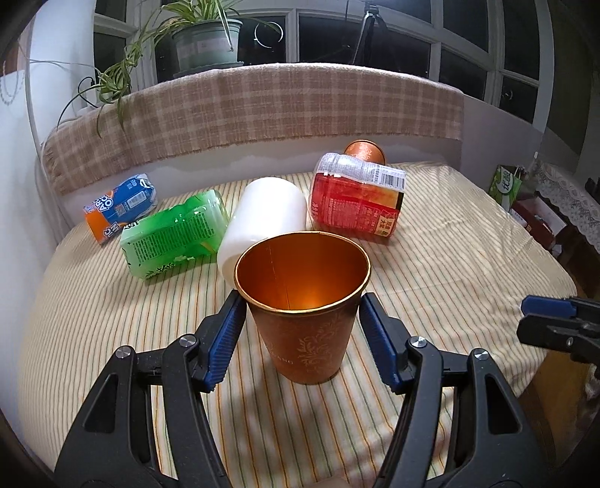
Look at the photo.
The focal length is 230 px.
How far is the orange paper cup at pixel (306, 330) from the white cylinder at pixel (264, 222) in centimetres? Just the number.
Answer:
10.1
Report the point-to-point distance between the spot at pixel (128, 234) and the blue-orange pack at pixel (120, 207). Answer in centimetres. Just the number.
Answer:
11.6
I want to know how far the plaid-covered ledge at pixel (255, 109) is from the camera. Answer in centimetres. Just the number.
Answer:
32.1
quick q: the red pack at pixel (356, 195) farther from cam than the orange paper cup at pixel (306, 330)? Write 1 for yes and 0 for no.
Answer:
1
